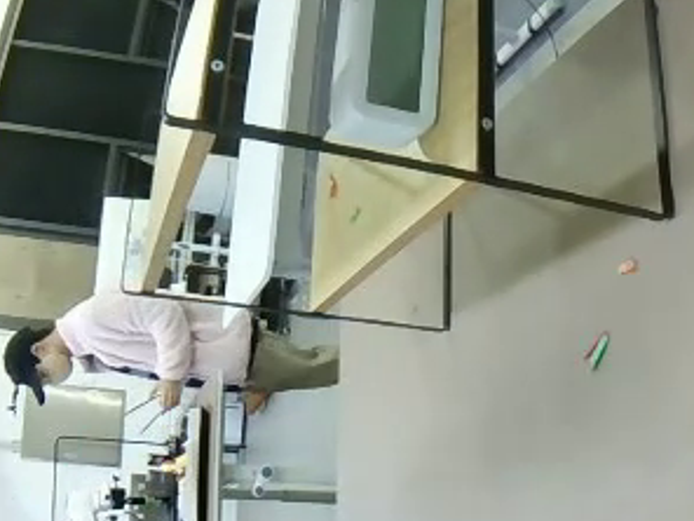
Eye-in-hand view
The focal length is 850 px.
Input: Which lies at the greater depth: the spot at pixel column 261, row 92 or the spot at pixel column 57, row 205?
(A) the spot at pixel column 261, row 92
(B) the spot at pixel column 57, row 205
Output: B
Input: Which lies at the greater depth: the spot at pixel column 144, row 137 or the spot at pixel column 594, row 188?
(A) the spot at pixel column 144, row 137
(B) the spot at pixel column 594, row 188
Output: A
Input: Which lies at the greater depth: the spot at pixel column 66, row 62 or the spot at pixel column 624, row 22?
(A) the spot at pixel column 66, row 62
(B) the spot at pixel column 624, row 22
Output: A
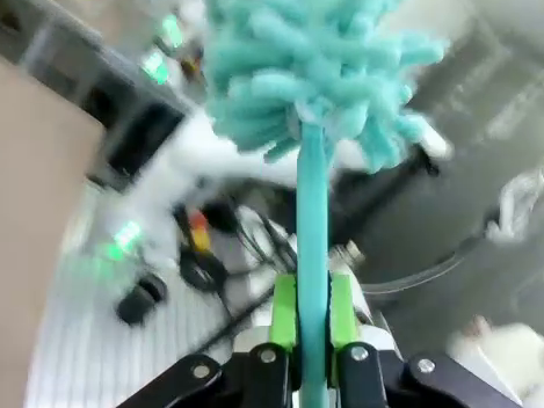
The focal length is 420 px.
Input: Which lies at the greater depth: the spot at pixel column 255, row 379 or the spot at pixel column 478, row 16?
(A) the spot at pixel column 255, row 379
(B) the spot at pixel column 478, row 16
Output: B
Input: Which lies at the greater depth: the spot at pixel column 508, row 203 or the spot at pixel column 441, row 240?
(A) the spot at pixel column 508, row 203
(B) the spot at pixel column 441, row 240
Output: B
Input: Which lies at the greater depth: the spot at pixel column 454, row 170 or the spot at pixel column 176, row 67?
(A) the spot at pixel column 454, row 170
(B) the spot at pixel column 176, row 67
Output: A
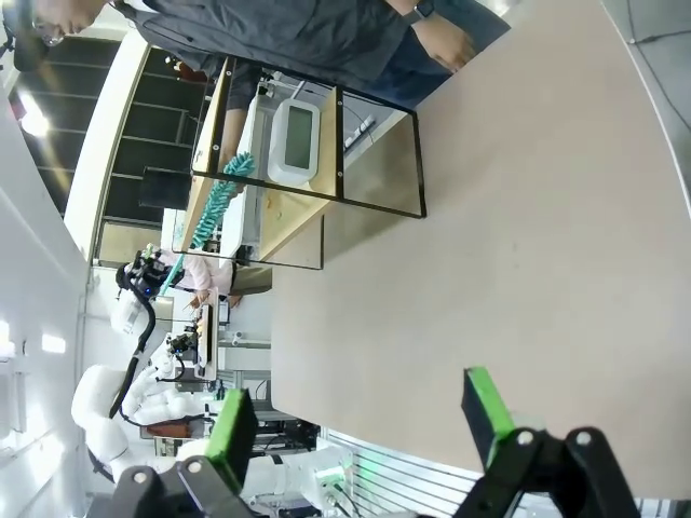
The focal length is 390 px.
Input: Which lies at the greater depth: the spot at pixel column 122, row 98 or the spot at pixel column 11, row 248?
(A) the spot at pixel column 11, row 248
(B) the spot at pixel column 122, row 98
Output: B
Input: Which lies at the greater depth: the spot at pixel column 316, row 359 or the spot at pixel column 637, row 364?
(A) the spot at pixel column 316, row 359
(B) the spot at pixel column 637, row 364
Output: A
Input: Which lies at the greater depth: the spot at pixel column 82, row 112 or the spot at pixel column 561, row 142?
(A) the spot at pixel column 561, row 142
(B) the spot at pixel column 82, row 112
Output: B
